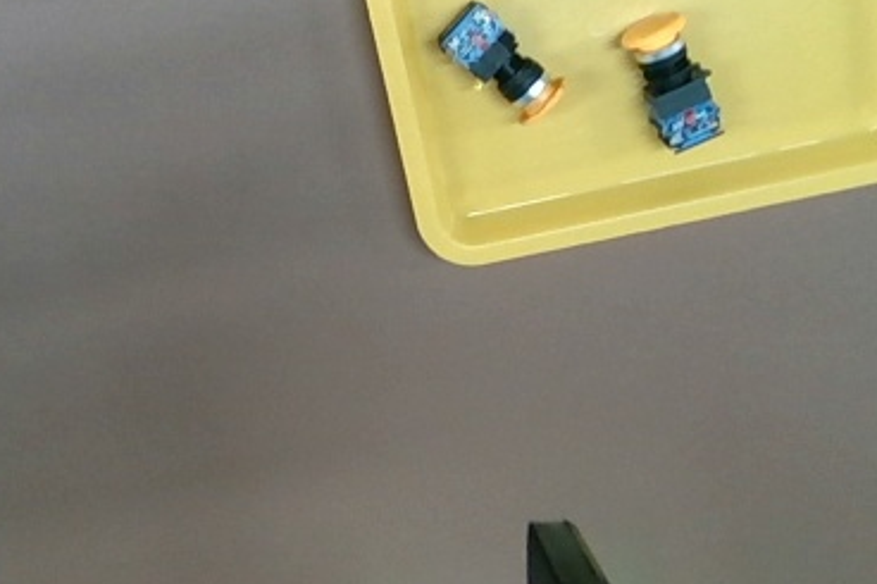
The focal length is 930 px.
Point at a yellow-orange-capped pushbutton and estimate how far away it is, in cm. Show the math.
Location: (654, 34)
Edges: (620, 42), (685, 25)
Apparent span = sqrt((685 - 620)**2 + (42 - 25)**2) = 67 px
Real span ~ 3.8 cm
Depth = focal length * real span / apparent span = 930 * 3.8 / 67 = 52.7 cm
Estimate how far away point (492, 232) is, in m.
0.604
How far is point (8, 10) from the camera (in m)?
0.588
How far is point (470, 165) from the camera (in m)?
0.609
